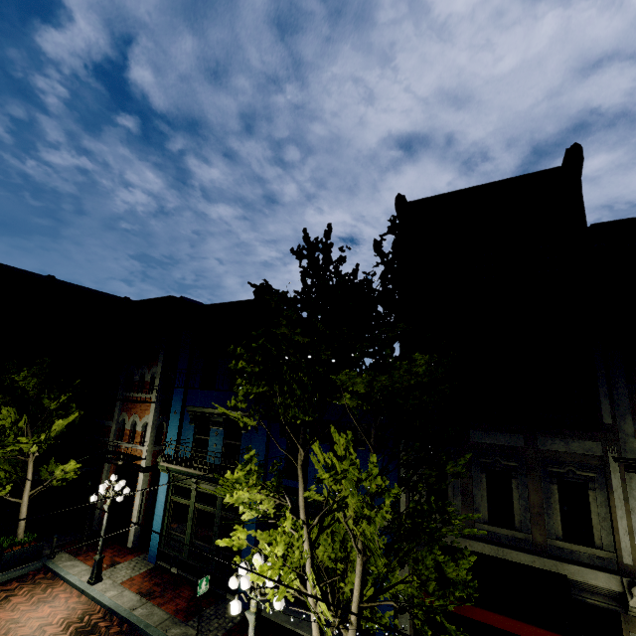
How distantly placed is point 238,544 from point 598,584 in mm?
8256

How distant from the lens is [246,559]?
7.56m

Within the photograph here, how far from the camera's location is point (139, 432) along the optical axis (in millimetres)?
16203

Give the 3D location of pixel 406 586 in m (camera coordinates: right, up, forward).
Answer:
(1.89, -5.70, 6.74)

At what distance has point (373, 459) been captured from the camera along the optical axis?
19.7 feet

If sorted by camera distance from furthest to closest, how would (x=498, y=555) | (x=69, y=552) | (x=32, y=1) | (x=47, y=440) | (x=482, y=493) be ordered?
(x=32, y=1)
(x=69, y=552)
(x=47, y=440)
(x=482, y=493)
(x=498, y=555)

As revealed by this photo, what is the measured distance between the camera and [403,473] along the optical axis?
8.84m

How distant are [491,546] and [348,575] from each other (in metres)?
3.85

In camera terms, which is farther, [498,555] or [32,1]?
[32,1]

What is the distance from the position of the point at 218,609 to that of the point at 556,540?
1066 centimetres

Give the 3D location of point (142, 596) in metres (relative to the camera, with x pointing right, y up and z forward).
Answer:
(-6.20, -9.85, 11.23)

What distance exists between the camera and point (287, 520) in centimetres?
632

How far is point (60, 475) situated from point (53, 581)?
382 centimetres

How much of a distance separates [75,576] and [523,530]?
616 inches

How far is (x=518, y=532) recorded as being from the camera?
820 cm

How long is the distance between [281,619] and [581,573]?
28.9 ft

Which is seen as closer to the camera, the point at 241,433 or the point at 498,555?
the point at 498,555

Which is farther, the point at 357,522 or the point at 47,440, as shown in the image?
the point at 47,440

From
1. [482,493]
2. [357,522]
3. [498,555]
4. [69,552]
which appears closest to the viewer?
[357,522]

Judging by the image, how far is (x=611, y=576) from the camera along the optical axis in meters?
7.08

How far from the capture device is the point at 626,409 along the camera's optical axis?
304 inches

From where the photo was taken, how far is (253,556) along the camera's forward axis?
7172 millimetres

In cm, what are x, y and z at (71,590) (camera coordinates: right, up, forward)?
(-894, -987, 1151)
